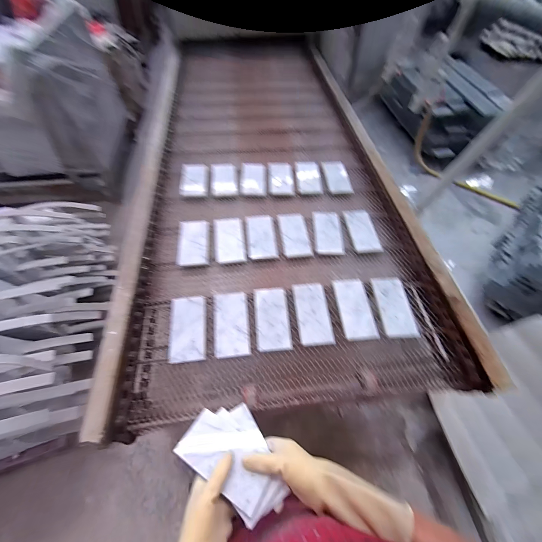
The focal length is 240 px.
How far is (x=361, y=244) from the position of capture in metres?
0.73

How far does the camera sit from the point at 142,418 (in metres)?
0.49

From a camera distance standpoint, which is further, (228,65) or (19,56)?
(228,65)

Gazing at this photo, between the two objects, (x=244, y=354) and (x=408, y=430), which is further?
(x=408, y=430)

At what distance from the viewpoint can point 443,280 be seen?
0.69 metres

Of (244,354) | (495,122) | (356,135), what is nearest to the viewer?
(244,354)

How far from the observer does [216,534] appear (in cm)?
33.1

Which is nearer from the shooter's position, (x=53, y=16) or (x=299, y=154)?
(x=299, y=154)

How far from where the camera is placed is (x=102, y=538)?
96.4 cm

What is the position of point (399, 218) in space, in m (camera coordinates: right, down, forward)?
(0.436, -0.177, 0.813)

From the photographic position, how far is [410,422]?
1.18 meters

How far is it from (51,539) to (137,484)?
1.880 ft

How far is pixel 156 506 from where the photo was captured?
1004mm

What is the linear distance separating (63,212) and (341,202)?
148.4cm

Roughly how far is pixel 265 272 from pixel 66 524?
159.1cm

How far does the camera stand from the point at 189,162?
0.90 m

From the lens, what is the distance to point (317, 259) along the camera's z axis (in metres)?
0.70

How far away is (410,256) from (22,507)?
6.388 ft

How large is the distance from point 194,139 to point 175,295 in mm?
716

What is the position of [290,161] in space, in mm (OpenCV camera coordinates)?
(76, -426, 934)

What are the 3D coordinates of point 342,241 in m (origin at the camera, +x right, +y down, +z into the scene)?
(0.213, -0.088, 0.719)

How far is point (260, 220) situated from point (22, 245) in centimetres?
106.8

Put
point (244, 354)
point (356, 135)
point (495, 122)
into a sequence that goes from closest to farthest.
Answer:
point (244, 354) < point (356, 135) < point (495, 122)
